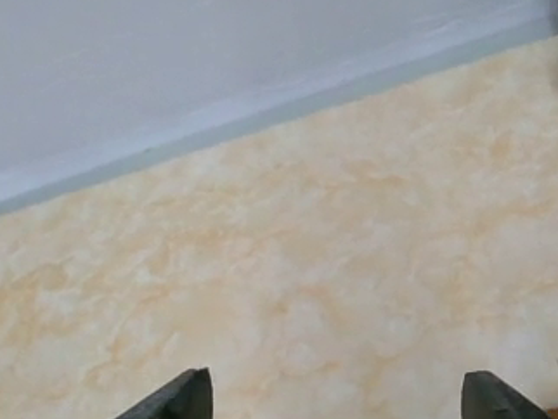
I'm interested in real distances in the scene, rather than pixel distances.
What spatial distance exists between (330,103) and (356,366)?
0.712 ft

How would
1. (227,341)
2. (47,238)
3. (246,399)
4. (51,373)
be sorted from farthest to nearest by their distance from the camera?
(47,238) > (51,373) > (227,341) > (246,399)

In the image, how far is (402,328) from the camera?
1.329 feet

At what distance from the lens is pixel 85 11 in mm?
501

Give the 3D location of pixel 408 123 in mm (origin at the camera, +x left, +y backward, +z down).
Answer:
(-92, -487, -60)

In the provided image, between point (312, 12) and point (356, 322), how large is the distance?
0.745 ft

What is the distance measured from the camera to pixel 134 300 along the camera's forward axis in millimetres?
510

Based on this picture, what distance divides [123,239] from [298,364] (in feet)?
0.641

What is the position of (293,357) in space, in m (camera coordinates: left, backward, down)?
(-0.010, -0.427, 0.094)

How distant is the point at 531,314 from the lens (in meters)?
0.375

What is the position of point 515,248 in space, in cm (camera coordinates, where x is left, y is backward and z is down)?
(-14.4, -40.1, 2.3)

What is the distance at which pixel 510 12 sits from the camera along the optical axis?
0.493 metres

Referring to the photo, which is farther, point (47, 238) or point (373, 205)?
point (47, 238)

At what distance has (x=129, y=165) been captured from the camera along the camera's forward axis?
0.592 meters

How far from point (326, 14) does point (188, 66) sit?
0.114 m

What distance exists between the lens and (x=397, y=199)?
1.496 ft

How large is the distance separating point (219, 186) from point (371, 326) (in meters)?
0.180

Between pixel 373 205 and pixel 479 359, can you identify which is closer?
pixel 479 359

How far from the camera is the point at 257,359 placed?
0.437m

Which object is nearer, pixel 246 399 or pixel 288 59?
pixel 246 399

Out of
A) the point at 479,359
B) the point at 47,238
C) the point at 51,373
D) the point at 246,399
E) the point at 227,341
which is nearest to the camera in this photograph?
the point at 479,359

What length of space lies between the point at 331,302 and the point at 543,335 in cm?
13.5

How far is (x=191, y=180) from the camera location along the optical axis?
54.8 centimetres
